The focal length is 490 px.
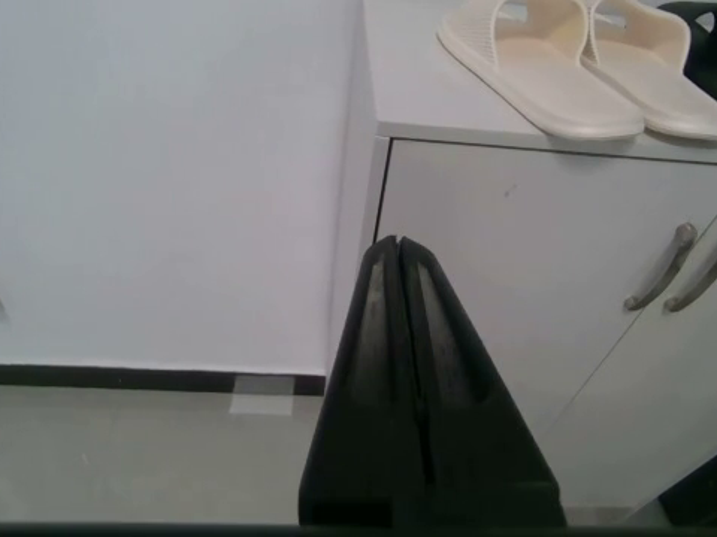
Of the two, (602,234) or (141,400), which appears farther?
(141,400)

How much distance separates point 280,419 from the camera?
3.177 feet

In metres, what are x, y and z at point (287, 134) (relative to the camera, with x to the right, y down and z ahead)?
(-0.092, -0.171, 0.624)

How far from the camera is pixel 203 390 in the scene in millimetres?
980

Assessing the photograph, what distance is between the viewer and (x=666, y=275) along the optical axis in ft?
1.27

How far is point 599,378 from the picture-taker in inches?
20.24

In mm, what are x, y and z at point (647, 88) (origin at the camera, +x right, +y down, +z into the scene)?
(201, -125, 337)

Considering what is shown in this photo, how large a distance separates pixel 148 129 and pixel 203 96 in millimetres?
87

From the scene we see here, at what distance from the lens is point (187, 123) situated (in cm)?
60.9

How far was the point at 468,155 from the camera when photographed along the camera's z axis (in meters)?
0.32

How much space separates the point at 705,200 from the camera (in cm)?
35.7

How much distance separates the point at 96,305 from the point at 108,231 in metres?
0.17

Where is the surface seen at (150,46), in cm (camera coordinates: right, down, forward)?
(-23.6, -25.1, 54.8)

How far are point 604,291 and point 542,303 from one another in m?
0.05

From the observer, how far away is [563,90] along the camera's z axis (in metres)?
0.33

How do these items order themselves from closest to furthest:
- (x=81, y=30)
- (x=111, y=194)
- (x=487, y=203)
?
(x=487, y=203), (x=81, y=30), (x=111, y=194)

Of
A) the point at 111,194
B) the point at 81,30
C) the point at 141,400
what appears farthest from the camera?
the point at 141,400

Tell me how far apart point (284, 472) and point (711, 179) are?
0.82 m

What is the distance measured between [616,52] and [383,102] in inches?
8.35

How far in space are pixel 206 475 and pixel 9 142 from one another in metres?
0.63

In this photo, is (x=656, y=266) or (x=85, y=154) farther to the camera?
(x=85, y=154)

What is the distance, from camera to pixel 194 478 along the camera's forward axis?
2.884 feet

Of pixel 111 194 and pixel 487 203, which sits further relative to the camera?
pixel 111 194
